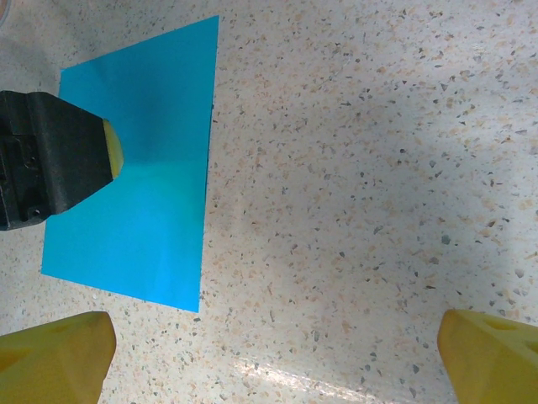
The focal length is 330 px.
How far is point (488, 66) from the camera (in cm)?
13.8
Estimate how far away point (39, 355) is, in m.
0.07
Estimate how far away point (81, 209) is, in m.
0.28
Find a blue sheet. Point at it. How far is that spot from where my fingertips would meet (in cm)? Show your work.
Where the fingertips would meet: at (275, 327), depth ≈ 9.3 cm
Blue sheet: at (131, 240), depth ≈ 24.3 cm
Ahead = object depth - fingertip depth = 24.3 - 9.3 = 15.0 cm
Right of the fingertips ≈ -10.4 cm
Down from the fingertips ≈ -0.9 cm
Distance = √(ahead² + right² + down²) = √(15.0² + (-10.4)² + (-0.9)²) = 18.3 cm
